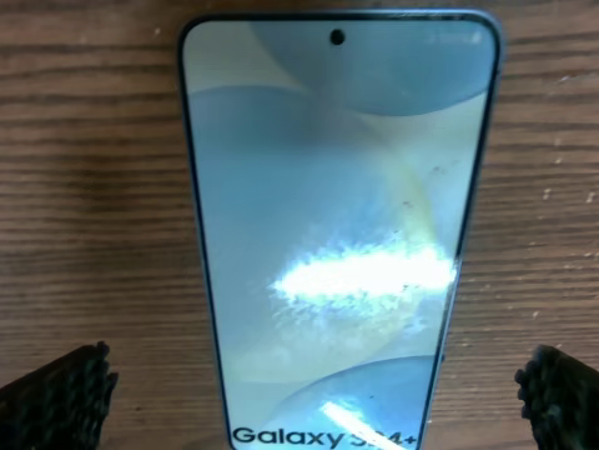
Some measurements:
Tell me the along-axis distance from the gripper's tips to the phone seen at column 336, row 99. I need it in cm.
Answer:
3.0 centimetres
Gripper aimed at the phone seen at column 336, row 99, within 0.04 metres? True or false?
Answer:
false
